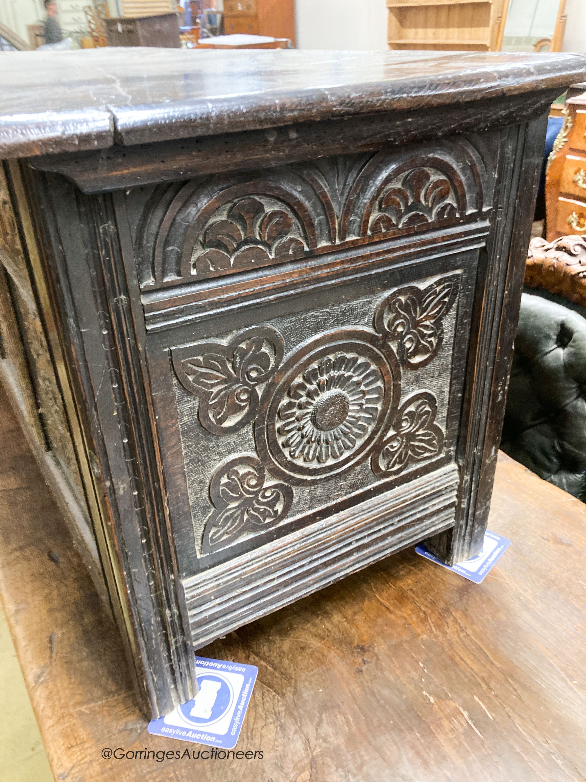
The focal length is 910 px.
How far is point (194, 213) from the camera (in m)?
0.806
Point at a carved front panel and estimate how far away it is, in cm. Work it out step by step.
Position in the image: (308, 365)
Edges: (226, 631), (363, 158)
Apparent size = √((363 − 226)² + (631 − 158)²) = 492 px
Actual size ≈ 51.3 cm
Distance = focal length × actual size / apparent size = 910 × 51.3 / 492 = 94.9 cm
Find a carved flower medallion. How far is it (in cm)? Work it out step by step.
Position in the image: (327, 405)
Edges: (273, 474), (378, 338)
Apparent size = √((378 − 273)² + (474 − 338)²) = 172 px
Actual size ≈ 18.6 cm
Distance = focal length × actual size / apparent size = 910 × 18.6 / 172 = 98.4 cm
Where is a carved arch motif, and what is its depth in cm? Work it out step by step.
Position in the image: (308, 210)
Edges: (139, 244), (489, 172)
Apparent size = √((489 − 139)² + (244 − 172)²) = 357 px
Actual size ≈ 33.7 cm
Distance = focal length × actual size / apparent size = 910 × 33.7 / 357 = 85.9 cm
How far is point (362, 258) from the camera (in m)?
0.915
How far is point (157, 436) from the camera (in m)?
0.878
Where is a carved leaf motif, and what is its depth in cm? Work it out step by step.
Position in the image: (229, 376)
Edges: (198, 414), (274, 330)
Apparent size = √((274 − 198)² + (414 − 330)²) = 113 px
Actual size ≈ 11.2 cm
Distance = focal length × actual size / apparent size = 910 × 11.2 / 113 = 90.2 cm
